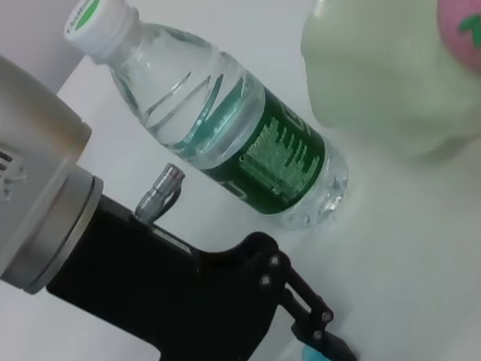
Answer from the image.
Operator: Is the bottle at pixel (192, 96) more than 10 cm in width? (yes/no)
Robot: No
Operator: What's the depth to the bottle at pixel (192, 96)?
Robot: Approx. 38.1 cm
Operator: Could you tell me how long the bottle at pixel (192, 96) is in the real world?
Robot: Approx. 17.9 cm
